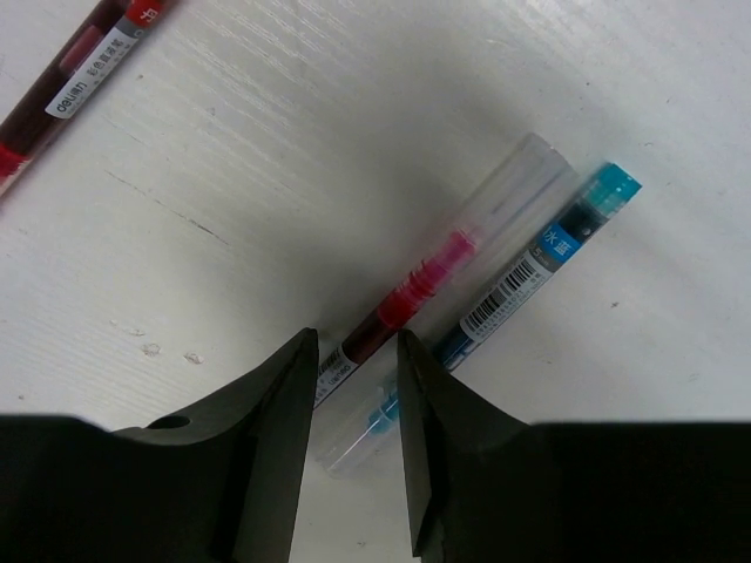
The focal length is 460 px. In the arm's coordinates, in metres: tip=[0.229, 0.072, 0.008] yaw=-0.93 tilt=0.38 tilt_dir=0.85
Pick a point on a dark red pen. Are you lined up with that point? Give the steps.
Dark red pen: pixel (113, 28)
Where the gripper would land: (356, 339)
Error right in the image ≈ -0.053 m
Error up in the image ≈ 0.088 m
Image right, in the arm's axes = (cos(yaw), sin(yaw)) = (cos(-0.93), sin(-0.93)) = (0.598, -0.802)
Image up, in the arm's axes = (-sin(yaw), cos(yaw)) = (0.802, 0.598)
Move = error right × image right + error up × image up = -0.053 × (0.598, -0.802) + 0.088 × (0.802, 0.598) = (0.039, 0.095) m
New position = tip + move = (0.229, 0.072) + (0.039, 0.095) = (0.268, 0.167) m
Distance to move = √(0.039² + 0.095²) = 0.103 m
Lined up (within 0.02 m)? 0.103 ≥ 0.02, so no
